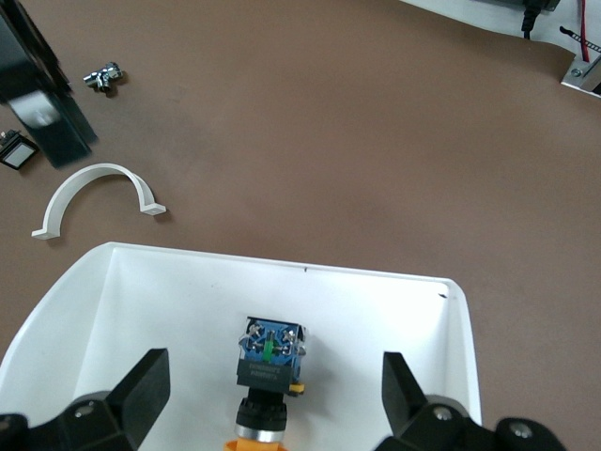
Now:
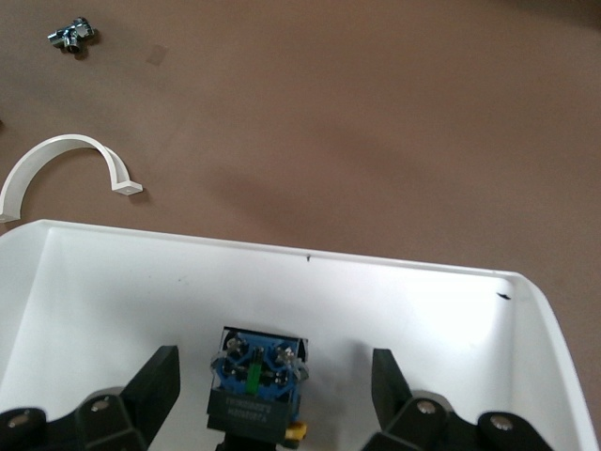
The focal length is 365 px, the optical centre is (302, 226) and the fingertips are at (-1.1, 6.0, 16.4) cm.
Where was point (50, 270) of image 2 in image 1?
[114, 279]
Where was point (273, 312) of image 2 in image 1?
[280, 310]
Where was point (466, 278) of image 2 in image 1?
[417, 283]
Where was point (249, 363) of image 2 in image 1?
[264, 341]
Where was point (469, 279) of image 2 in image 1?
[419, 284]
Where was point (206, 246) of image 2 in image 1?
[231, 261]
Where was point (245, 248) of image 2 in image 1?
[260, 262]
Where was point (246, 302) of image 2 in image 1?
[262, 300]
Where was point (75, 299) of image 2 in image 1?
[133, 301]
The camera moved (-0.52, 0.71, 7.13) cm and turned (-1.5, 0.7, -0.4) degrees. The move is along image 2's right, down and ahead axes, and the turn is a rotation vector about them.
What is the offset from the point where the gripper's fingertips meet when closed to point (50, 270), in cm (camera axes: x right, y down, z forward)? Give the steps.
In image 1: (114, 279)
Lens distortion: small
Without the rotation = (114, 279) rotated by (1.5, -0.7, 0.4) degrees = (109, 268)
Parallax in x = 109 - 50 = 59 px
Pixels from centre = 109 - 302 = -193 px
Depth = (focal length × move right - pixels from centre × move ahead) / parallax = (365 × (-0.52) - (-193) × 7.13) / 59 = (-189.8 - (-1376.09)) / 59 = 1186.29 / 59 = 20.1 cm
Right of the camera ≈ -14.1 cm
Down from the camera ≈ 2.4 cm
From the fingertips = (right, down, depth) - fingertips = (-14.1, 2.4, 20.1) - (-1.1, 6.0, 16.4) = (-13.0, -3.6, 3.7) cm
Is that point where the fingertips would close? no
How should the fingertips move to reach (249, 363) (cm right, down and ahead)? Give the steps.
In image 1: (264, 341)
Lens distortion: small
Without the rotation = (264, 341) rotated by (1.5, -0.7, 0.4) degrees = (259, 330)
Parallax in y = 330 - 363 = -33 px
Pixels from centre = 330 - 226 = 104 px
Depth = (focal length × move down - pixels from centre × move ahead) / parallax = (365 × 0.71 - 104 × 7.13) / (-33) = (259.15 - 741.52) / (-33) = -482.37 / (-33) = 14.6 cm
Right of the camera = (x - centre x) × depth / focal length = (249 - 302) × 14.6 / 365 = -2.1 cm
Down from the camera = (y - centre y) × depth / focal length = (363 - 226) × 14.6 / 365 = 5.5 cm
From the fingertips = (right, down, depth) - fingertips = (-2.1, 5.5, 14.6) - (-1.1, 6.0, 16.4) = (-1.0, -0.5, -1.8) cm
Is that point where the fingertips would close? yes
